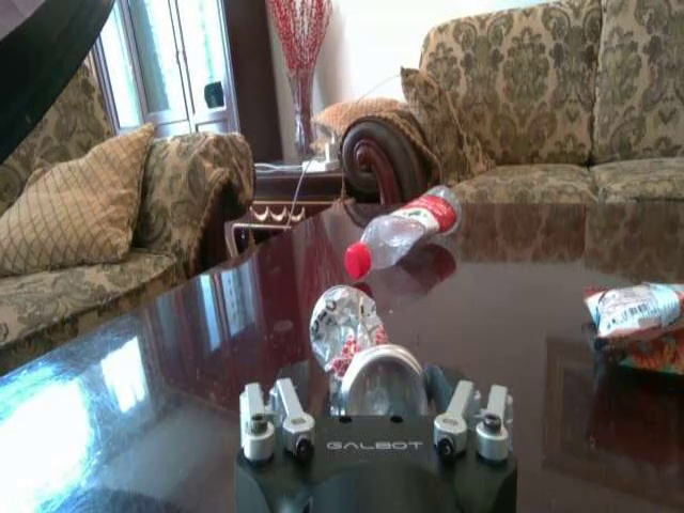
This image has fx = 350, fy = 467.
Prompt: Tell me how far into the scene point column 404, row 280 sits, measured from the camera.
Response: 41.7 centimeters.

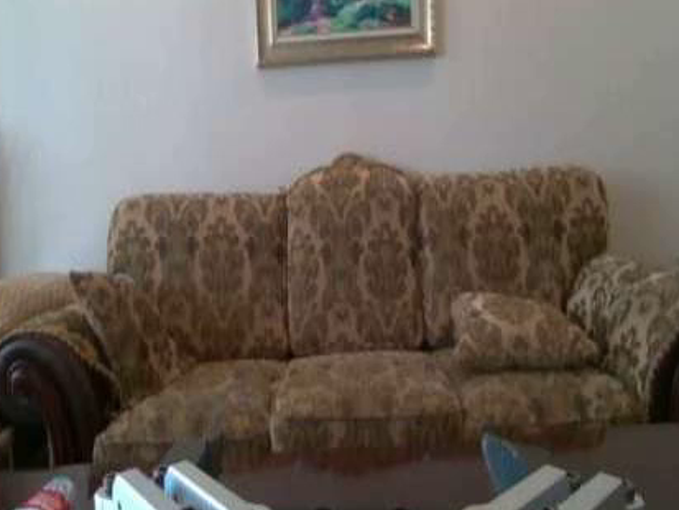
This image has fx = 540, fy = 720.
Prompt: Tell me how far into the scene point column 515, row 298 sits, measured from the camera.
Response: 189.9 centimeters.

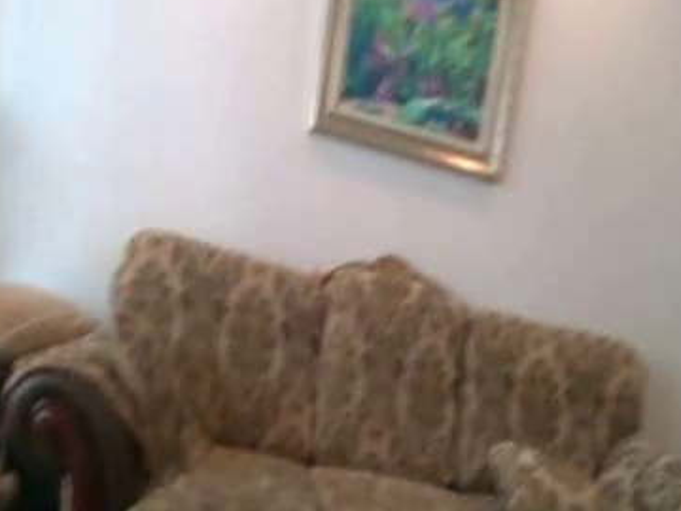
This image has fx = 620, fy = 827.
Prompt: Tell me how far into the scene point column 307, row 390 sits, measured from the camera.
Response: 215.1 centimeters.

